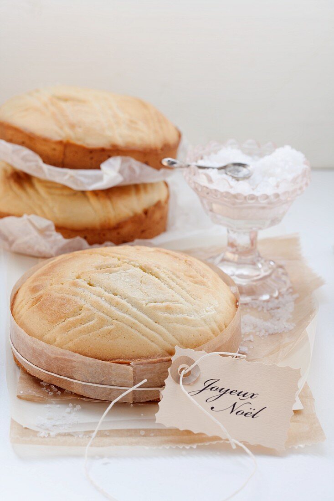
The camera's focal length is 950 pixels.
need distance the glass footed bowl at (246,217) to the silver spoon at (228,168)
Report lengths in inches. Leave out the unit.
1.8
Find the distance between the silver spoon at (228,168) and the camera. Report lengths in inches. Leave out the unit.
29.0
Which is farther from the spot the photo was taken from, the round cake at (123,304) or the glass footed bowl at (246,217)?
glass footed bowl
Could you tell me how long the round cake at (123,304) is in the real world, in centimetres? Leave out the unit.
14.3
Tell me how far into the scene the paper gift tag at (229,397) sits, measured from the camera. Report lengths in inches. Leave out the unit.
22.3
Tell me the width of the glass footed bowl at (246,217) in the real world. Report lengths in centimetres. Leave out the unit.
7.8
